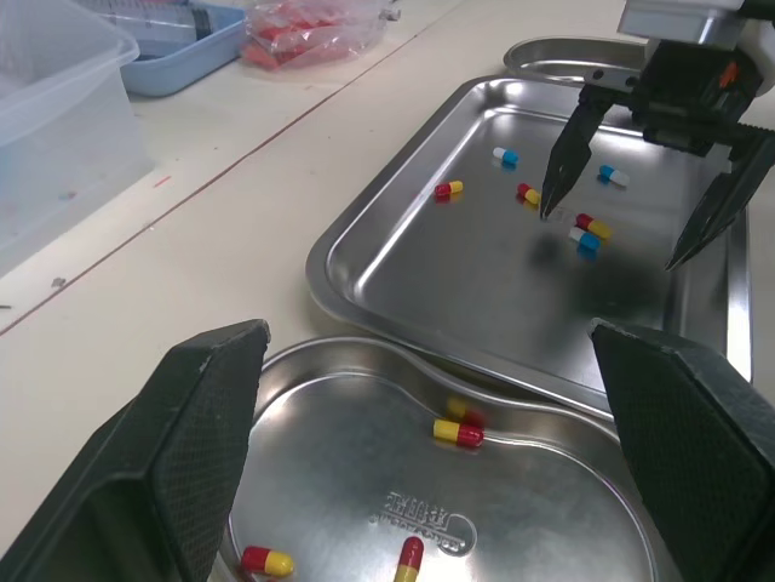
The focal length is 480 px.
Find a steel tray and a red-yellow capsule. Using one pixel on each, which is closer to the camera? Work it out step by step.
Steel tray: at (482, 285), depth ≈ 26.4 cm
Red-yellow capsule: at (464, 435), depth ≈ 19.6 cm
Depths: 19.6 < 26.4
Closer to the camera: red-yellow capsule
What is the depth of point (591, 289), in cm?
25.8
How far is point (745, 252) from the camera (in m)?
0.24
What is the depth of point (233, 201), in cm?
32.5
